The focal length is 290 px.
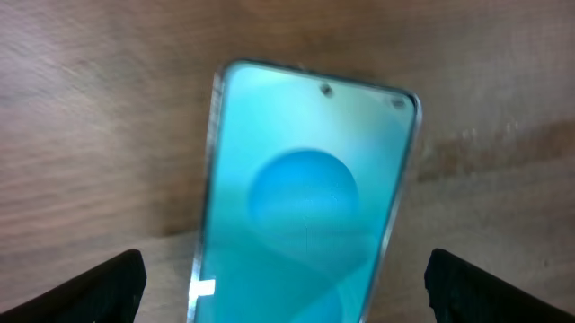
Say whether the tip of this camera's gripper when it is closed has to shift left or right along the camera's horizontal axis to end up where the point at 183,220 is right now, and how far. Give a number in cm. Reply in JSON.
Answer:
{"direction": "left", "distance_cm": 3.9}

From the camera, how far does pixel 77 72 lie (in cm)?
9.6

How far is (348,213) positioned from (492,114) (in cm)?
7.3

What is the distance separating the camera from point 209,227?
0.111m

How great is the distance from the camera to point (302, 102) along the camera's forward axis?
0.105m

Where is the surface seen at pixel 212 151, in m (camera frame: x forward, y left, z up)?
(0.108, 0.028, 0.004)

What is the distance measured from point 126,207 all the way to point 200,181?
29 mm

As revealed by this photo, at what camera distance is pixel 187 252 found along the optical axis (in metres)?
0.115

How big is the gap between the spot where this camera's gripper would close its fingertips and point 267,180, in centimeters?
3.1

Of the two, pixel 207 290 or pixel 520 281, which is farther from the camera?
pixel 520 281

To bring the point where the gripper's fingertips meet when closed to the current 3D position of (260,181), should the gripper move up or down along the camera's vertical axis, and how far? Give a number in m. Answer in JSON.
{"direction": "up", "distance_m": 0.026}

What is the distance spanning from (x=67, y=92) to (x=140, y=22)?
3.4 centimetres

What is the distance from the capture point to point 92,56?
96mm

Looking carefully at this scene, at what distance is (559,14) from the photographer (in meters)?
0.114

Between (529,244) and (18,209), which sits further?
(529,244)

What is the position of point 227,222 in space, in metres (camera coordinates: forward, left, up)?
(0.111, 0.023, -0.023)

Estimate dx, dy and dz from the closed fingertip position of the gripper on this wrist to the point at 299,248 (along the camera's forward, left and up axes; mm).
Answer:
(21, -5, -1)

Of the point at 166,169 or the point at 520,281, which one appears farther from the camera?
the point at 520,281

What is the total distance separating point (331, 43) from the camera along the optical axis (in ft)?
0.343

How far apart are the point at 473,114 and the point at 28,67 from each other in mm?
163

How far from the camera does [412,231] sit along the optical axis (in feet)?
0.415

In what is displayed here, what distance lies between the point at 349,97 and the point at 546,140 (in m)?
0.093

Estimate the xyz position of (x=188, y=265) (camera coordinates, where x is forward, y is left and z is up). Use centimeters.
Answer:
(11.6, 4.0, -4.1)

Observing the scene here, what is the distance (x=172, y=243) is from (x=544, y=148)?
0.533ft

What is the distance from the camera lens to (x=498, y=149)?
12.3 cm
